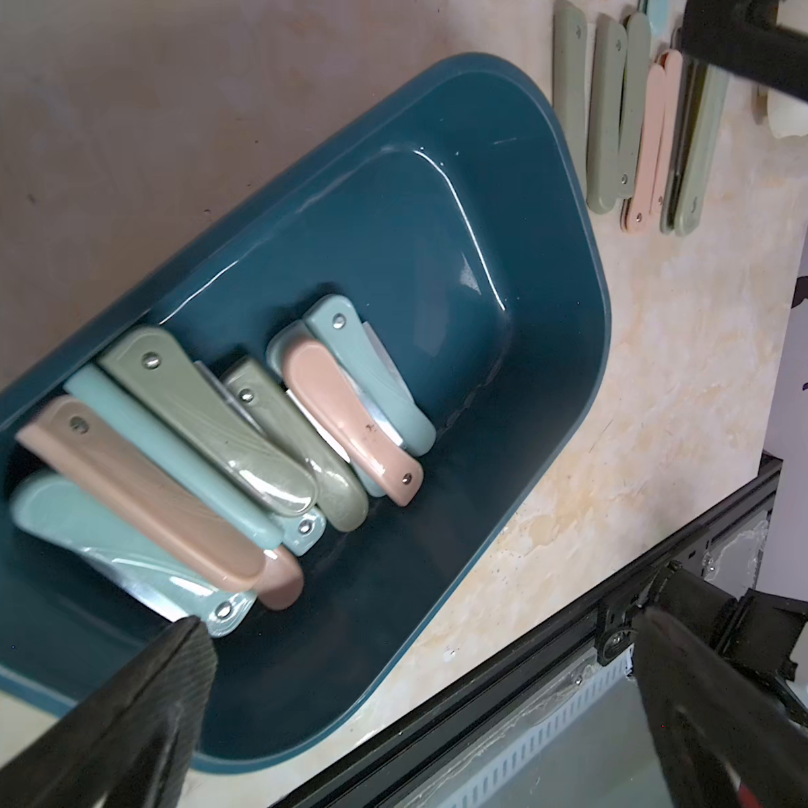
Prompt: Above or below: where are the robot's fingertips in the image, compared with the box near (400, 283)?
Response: The robot's fingertips appear below the box near (400, 283) in the image.

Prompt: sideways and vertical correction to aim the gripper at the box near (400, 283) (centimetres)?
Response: It needs 0.7 centimeters to the left and 3.3 centimeters up.

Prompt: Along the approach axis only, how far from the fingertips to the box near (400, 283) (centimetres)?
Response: The box near (400, 283) is 15.7 centimeters ahead.

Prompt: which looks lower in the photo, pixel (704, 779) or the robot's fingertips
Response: Pixel (704, 779) is lower in the photo.

